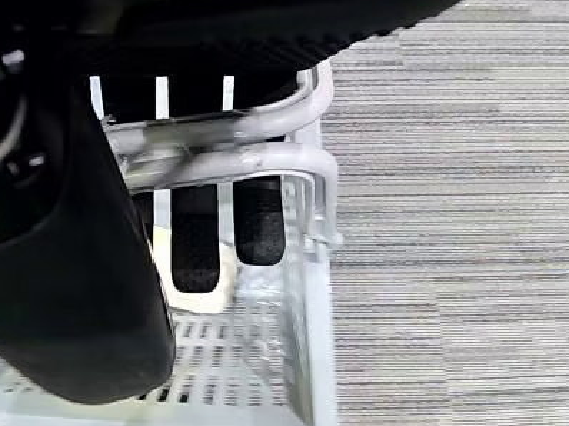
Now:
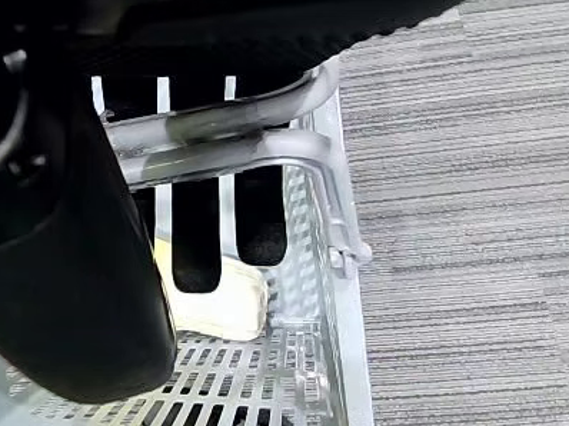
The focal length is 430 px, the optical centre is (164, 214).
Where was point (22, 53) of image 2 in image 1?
on the gripper
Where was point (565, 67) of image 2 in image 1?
[483, 91]
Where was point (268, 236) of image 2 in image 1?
moved
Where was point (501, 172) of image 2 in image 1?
[413, 182]
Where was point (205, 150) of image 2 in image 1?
moved
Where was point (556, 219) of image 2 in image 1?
[455, 231]
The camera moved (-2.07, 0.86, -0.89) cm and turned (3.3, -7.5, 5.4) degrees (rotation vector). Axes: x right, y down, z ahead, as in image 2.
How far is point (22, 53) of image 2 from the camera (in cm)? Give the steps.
Match in image 1: it moves with the camera, so can't triangulate
Depth by eye ≈ 5.2 cm
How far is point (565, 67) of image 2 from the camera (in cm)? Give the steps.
Match in image 1: (483, 91)
Lens distortion: small
Corrected for the turn = (483, 91) rotated by (-3.3, 7.5, -5.4) degrees = (559, 70)
Disparity in x = 559 − 565 = -6 px, too small to triangulate
Depth by eye ≈ 61.1 cm
